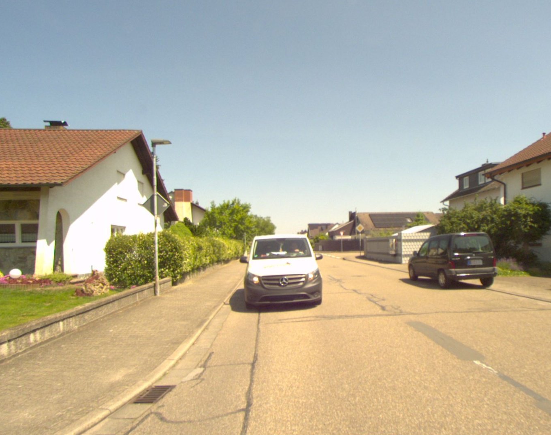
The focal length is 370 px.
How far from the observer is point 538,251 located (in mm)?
17283

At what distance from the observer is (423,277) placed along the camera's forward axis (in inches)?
494

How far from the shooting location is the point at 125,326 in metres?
8.13

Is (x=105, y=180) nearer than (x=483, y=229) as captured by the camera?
No

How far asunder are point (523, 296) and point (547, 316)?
2.77 metres

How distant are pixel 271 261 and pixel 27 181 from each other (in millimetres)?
9248

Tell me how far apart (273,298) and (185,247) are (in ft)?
24.0

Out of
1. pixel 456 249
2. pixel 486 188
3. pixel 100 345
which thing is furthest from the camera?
pixel 486 188

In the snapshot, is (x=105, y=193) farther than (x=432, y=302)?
Yes

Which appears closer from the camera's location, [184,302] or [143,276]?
[184,302]

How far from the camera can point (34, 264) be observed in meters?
15.1

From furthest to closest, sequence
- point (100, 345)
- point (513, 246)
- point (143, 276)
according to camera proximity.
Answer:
point (513, 246) > point (143, 276) > point (100, 345)

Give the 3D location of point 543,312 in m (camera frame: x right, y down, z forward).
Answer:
(6.27, 2.20, 7.78)

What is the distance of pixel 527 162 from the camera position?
1716 centimetres

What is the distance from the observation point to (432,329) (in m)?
6.55

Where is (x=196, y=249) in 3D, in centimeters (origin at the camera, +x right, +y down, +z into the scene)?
(-344, 151, 1732)

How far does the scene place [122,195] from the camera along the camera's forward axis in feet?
67.5

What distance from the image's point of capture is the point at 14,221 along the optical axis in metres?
15.2

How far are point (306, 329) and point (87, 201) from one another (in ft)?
42.5

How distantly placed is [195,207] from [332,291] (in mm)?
43717

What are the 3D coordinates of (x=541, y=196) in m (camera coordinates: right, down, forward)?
(13.34, -1.08, 17.23)

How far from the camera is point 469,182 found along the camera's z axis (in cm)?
3476

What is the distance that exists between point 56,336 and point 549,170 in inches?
795
